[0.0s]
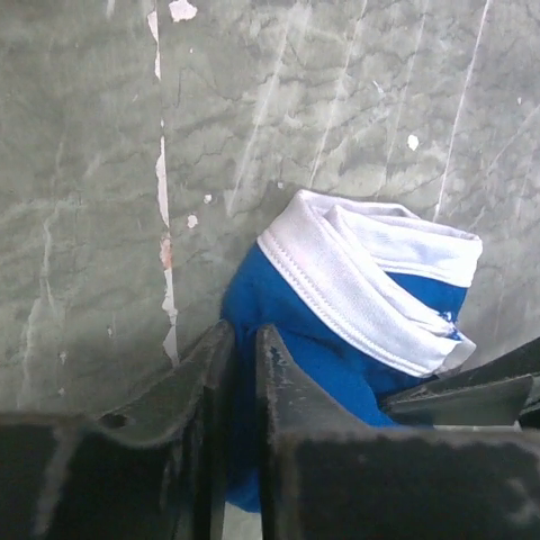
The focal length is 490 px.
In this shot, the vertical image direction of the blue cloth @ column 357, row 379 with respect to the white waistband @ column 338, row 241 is down.
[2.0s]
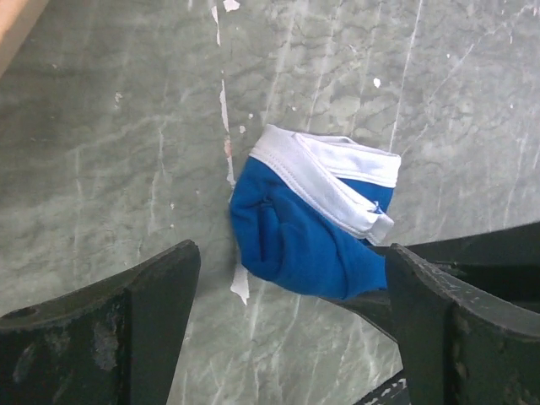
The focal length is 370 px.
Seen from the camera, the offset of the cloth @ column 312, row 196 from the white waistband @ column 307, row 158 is 0.3 cm right, 1.9 cm down and 0.2 cm forward.
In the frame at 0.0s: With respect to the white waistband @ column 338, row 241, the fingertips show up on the left side of the frame.
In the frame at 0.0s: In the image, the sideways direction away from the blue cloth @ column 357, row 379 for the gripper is left.
